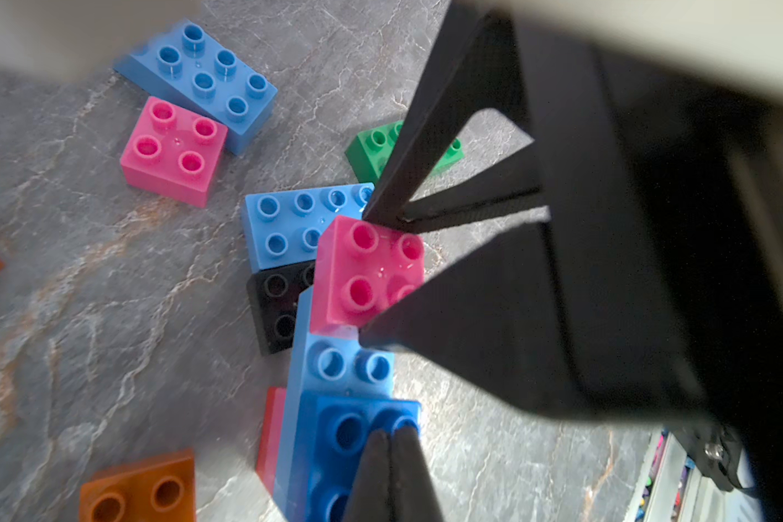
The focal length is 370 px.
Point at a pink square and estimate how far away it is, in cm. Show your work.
Pixel: (169, 160)
Endpoints: (159, 193), (186, 109)
Size in the image = √((186 − 159)² + (193 − 109)²) = 88 px
Physical size ≈ 3.5 cm
Distance from the camera = focal length × physical size ÷ size in the image = 370 × 3.5 ÷ 88 = 14.7 cm
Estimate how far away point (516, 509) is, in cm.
20.0
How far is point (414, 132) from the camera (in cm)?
9.3
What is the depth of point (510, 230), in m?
0.05
